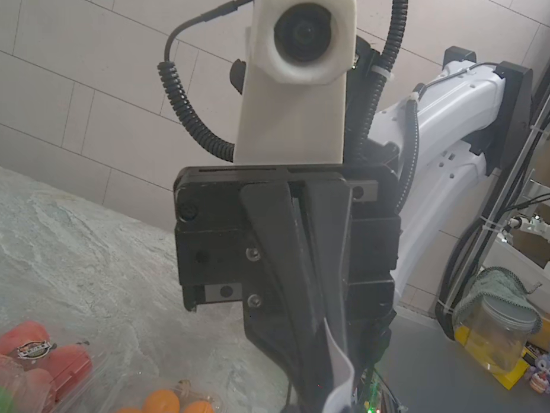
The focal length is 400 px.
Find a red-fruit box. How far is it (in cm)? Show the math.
Location: (62, 359)
Opposite edges: (6, 327), (81, 396)
Apparent span = √((81 - 6)² + (396 - 327)²) = 102 px
True span ≈ 9.0 cm
Distance = focal length × true span / apparent span = 400 × 9.0 / 102 = 35.3 cm
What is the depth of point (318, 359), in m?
0.104
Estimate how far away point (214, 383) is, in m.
0.437
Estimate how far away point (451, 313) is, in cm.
72.3
